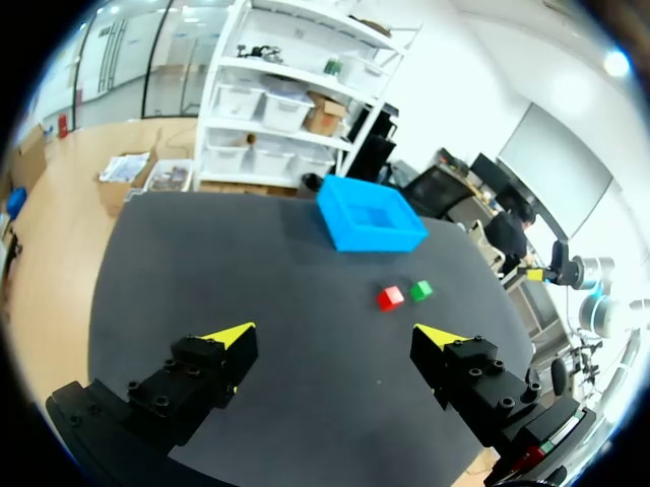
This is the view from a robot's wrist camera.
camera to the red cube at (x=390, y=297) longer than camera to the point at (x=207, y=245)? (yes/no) yes
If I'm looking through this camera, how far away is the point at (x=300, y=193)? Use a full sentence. The point at (x=300, y=193) appears at a camera distance of 58.4 inches.
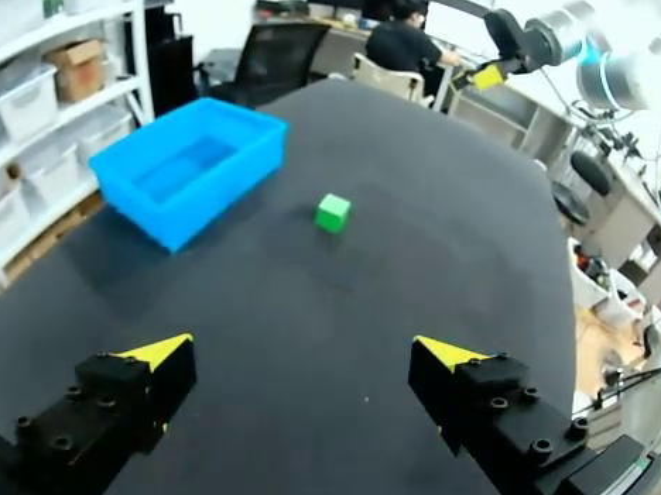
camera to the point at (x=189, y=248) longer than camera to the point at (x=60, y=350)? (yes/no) yes
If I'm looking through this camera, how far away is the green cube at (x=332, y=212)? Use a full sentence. The green cube at (x=332, y=212) appears at a camera distance of 13.5 inches.
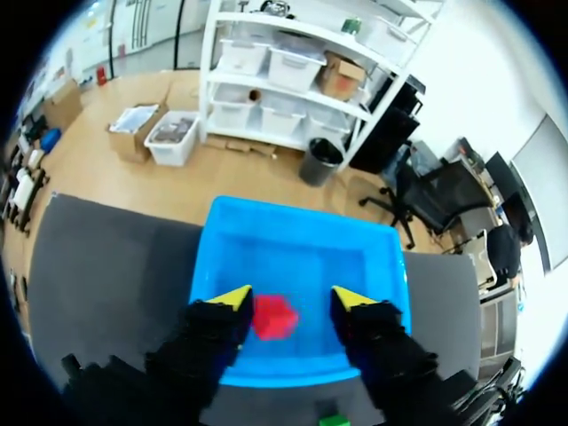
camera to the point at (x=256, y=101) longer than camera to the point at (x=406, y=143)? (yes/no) no
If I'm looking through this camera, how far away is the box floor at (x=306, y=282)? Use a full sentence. The box floor at (x=306, y=282) appears at a camera distance of 8.9 inches.
